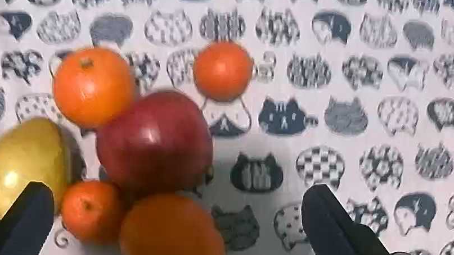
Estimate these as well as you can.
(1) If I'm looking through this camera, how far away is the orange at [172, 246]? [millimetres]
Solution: 171 millimetres.
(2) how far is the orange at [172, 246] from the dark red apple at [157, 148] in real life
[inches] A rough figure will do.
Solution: 2 inches.
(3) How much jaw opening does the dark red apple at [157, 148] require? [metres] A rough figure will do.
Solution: 0.07 metres.
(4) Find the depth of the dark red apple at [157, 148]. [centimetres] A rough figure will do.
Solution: 20 centimetres.
